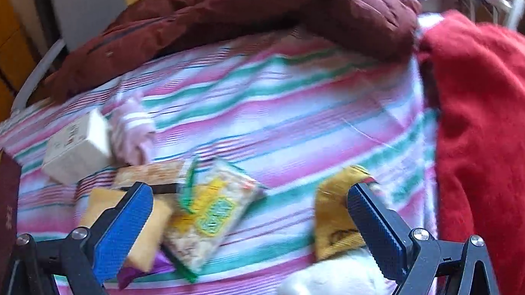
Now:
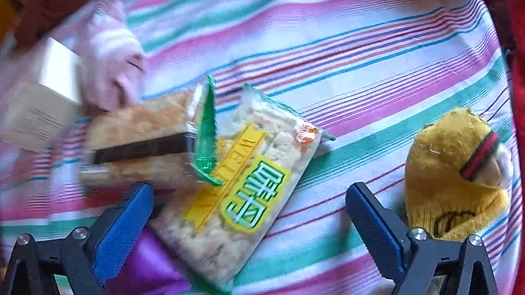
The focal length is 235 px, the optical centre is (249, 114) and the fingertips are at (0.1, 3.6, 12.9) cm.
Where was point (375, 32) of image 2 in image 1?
[312, 118]
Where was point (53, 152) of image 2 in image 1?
[83, 186]
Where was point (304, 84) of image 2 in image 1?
[255, 156]
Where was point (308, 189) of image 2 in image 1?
[251, 218]
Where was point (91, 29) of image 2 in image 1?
[121, 108]
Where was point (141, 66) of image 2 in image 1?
[154, 138]
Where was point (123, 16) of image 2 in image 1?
[142, 101]
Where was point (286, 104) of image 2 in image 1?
[241, 168]
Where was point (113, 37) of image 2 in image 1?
[137, 118]
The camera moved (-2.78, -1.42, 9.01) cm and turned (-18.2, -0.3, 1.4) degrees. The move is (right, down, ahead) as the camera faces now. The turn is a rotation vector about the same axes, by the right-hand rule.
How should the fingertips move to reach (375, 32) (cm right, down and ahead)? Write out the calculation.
In image 1: (312, 118)
Lens distortion: too large to triangulate
Depth ≈ 15.5 cm
Right of the camera ≈ 9.8 cm
Down from the camera ≈ -6.4 cm
Offset = (right, down, depth) − fingertips = (9.8, -6.4, 15.5) − (0.1, 3.6, 12.9) = (9.7, -10.0, 2.6) cm
Between the fingers? no
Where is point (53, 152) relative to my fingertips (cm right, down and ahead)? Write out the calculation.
In image 1: (83, 186)
Lens distortion: too large to triangulate
Depth ≈ 15.2 cm
Right of the camera ≈ -17.5 cm
Down from the camera ≈ 3.3 cm
Offset = (right, down, depth) − fingertips = (-17.5, 3.3, 15.2) − (0.1, 3.6, 12.9) = (-17.6, -0.3, 2.3) cm
Between the fingers? no
